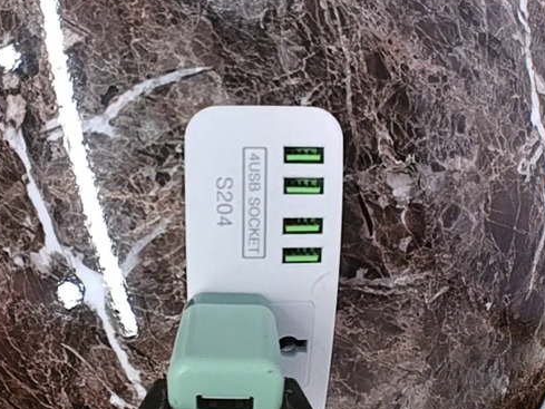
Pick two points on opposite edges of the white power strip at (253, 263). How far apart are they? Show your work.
True size ≈ 4.8 cm
Endpoints: (187, 263), (338, 263)
Apparent size = 338 − 187 = 151 px
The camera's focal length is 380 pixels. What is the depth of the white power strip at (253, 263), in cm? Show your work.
Depth = focal length × true size / apparent size = 380 × 4.8 / 151 = 12.1 cm
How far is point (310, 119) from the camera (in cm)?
11.1
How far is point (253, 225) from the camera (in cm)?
11.6
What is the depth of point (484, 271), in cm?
14.5
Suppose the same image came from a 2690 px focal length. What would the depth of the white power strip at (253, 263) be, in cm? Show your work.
Depth = focal length × true size / apparent size = 2690 × 4.8 / 151 = 85.5 cm
